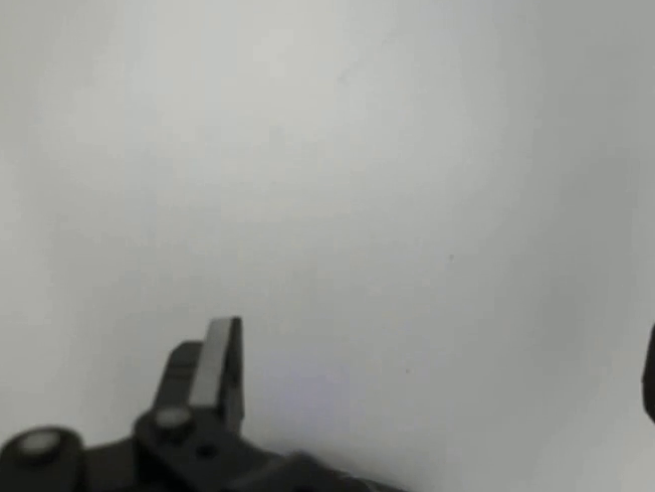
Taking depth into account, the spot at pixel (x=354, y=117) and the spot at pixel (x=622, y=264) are 6 inches apart.
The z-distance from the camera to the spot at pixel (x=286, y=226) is 14 inches.
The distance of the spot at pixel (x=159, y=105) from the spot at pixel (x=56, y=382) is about 6 inches.
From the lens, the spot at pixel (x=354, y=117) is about 14 inches away.
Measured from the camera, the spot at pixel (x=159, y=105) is 14 inches away.
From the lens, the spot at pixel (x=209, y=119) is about 14 inches away.
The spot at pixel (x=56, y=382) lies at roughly 15 inches from the camera.
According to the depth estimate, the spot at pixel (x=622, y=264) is 15 inches from the camera.
